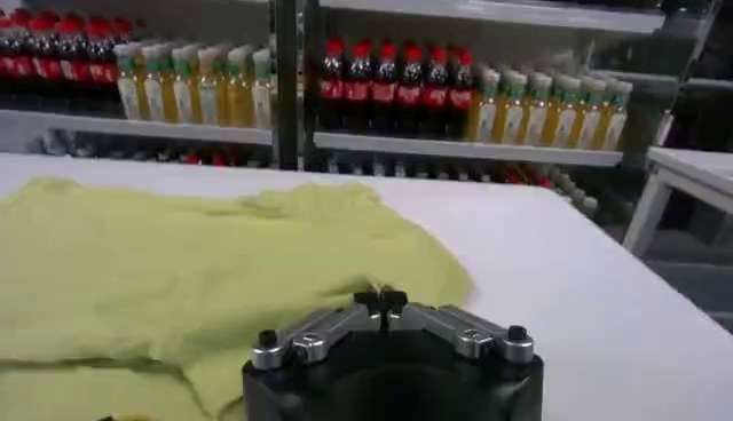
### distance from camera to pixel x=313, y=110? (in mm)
Somewhere near 1052 millimetres.

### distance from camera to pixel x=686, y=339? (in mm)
Somewhere near 309 millimetres.

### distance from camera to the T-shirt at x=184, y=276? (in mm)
Somewhere near 332 millimetres.

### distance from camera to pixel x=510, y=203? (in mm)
Somewhere near 547 millimetres.

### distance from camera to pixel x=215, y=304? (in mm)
Somewhere near 300 millimetres.

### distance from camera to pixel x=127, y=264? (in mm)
Somewhere near 341 millimetres.

